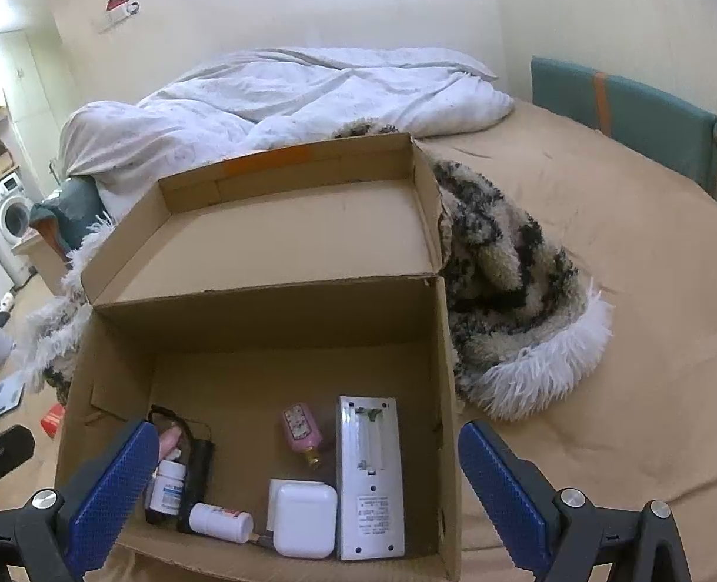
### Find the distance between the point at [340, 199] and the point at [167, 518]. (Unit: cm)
approx 33.3 cm

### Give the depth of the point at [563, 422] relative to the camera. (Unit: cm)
27.5 cm.

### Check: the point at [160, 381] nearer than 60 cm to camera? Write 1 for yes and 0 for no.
1

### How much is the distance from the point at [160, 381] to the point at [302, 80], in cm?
Close to 126.8 cm.

